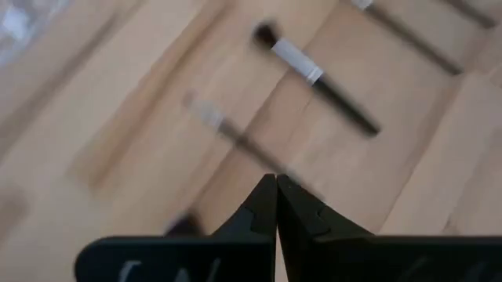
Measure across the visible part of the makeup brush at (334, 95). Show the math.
Actual size ≈ 14.1 cm
Endpoints: (257, 27), (377, 133)
Size in the image = sqrt((377 - 257)^2 + (133 - 27)^2) = 160 px
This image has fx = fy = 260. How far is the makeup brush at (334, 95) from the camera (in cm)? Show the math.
Depth = focal length * actual size / size in the image = 260 * 14.1 / 160 = 22.9 cm
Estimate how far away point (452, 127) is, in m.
0.230
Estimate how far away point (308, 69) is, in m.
0.222
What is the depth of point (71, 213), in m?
0.186
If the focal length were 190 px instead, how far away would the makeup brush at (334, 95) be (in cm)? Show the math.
Depth = focal length * actual size / size in the image = 190 * 14.1 / 160 = 16.7 cm
